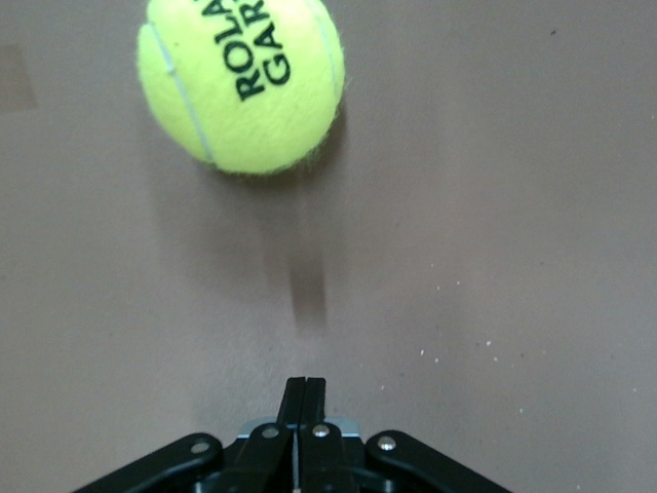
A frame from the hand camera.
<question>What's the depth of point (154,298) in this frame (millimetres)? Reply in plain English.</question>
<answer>It's roughly 181 mm from the lens.</answer>
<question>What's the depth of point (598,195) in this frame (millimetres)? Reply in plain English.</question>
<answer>It's roughly 199 mm from the lens.</answer>
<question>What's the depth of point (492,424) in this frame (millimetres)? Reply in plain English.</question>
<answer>It's roughly 217 mm from the lens.</answer>
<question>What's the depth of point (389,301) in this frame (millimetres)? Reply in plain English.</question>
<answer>It's roughly 196 mm from the lens.</answer>
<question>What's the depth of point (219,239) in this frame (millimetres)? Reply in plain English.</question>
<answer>It's roughly 179 mm from the lens.</answer>
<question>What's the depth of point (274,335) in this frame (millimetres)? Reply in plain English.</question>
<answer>It's roughly 191 mm from the lens.</answer>
